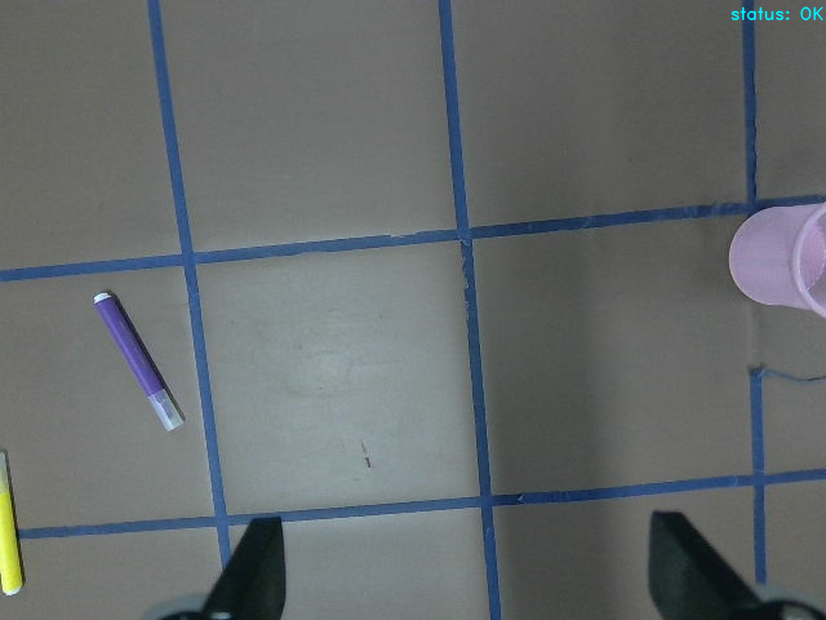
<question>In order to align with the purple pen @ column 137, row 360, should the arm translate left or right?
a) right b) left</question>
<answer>b</answer>
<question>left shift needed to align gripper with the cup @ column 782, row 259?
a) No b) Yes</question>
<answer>a</answer>
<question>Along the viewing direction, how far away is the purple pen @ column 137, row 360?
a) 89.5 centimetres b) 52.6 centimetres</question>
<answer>b</answer>
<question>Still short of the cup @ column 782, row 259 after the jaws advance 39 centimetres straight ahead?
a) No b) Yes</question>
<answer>a</answer>
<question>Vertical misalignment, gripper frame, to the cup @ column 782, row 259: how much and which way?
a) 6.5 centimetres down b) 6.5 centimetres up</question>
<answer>b</answer>
